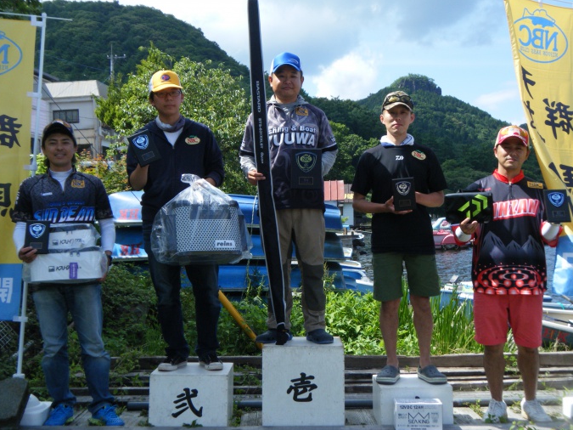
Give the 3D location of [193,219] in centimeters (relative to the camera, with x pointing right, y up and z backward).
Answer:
(-59, -3, -347)

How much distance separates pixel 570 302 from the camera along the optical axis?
11.5 metres

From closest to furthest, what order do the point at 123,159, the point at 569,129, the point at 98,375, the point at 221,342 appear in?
the point at 98,375, the point at 569,129, the point at 221,342, the point at 123,159

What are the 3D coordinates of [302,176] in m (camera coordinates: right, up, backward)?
(0.11, 0.27, -3.77)

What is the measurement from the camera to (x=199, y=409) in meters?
3.62

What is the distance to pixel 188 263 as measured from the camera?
3.68m

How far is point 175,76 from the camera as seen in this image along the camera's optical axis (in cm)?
391

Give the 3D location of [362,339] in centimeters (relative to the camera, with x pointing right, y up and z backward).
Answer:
(82, -135, -597)

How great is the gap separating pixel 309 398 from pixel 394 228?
4.17 feet

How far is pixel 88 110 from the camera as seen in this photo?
55.4m

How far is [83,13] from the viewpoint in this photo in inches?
3115

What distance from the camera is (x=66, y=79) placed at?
207 feet

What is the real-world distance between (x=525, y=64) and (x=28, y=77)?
13.0 feet

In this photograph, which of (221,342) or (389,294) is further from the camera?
(221,342)

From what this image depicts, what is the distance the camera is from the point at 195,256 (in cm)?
351

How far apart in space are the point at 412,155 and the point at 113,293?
159 inches

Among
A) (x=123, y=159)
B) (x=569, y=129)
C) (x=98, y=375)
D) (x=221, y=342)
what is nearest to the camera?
(x=98, y=375)

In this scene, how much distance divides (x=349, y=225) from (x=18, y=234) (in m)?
67.1

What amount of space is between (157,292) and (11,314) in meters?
1.16

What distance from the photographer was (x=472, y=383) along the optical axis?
4.49 m

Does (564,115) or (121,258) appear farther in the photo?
(121,258)

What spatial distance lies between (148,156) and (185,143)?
32 centimetres

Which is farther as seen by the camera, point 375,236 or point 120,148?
point 120,148
